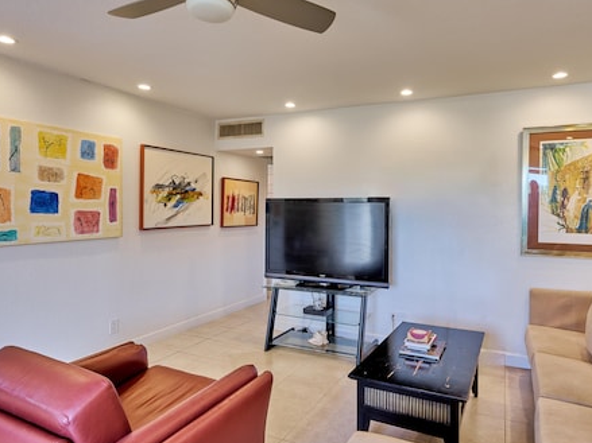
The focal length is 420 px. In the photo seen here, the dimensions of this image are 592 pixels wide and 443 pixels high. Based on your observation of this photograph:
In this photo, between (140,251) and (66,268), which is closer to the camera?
(66,268)

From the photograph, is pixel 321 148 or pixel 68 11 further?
pixel 321 148

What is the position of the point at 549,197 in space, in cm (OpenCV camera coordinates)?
(214, -21, 354)

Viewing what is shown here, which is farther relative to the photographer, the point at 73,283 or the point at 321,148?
the point at 321,148

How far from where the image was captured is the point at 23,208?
307cm

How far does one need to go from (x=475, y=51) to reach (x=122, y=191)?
313 cm

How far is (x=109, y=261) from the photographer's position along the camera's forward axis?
12.5 feet

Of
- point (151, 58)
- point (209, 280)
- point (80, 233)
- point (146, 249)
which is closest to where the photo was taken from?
point (151, 58)

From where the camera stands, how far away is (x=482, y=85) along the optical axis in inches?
138

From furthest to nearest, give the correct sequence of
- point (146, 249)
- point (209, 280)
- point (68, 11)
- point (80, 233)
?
point (209, 280), point (146, 249), point (80, 233), point (68, 11)

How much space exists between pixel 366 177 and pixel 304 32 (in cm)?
204

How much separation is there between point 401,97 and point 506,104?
92 cm

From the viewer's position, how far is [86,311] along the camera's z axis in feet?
11.9

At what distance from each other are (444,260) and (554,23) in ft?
7.26

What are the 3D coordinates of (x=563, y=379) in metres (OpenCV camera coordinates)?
(1.46, 0.86, 2.34)

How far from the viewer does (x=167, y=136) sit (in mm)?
4382

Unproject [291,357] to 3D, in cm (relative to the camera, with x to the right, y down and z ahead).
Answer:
(-4, 125, 391)

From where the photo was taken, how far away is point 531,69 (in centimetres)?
307

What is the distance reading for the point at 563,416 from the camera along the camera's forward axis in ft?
6.41

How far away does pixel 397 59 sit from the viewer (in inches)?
115

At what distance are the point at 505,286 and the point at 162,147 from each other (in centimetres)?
355

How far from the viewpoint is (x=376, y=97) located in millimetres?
3938

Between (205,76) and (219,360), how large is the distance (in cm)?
246
